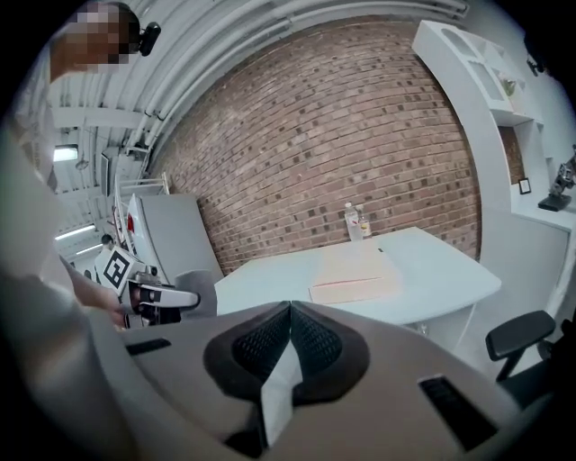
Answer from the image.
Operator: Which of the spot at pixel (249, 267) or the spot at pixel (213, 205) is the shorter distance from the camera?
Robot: The spot at pixel (249, 267)
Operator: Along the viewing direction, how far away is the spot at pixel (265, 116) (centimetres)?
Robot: 78.8 centimetres
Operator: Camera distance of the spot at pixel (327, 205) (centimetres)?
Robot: 81.6 centimetres
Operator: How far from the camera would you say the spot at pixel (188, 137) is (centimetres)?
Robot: 108.3 centimetres
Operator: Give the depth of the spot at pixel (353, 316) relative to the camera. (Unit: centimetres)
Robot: 7.8 centimetres
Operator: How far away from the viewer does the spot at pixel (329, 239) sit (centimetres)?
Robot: 86.2 centimetres
